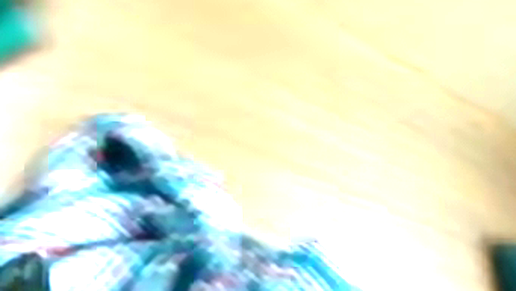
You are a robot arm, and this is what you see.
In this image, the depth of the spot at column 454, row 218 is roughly 0.65 m.
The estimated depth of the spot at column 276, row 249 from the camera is 0.49 m.
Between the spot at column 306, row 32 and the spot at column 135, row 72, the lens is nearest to the spot at column 135, row 72.
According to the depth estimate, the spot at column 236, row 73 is 0.55 m from the camera.
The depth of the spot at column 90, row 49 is 0.46 m.
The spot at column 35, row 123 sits 0.41 m from the camera.
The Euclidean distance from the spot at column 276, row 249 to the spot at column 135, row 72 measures 0.22 m.
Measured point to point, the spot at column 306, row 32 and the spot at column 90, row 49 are 0.28 m apart.
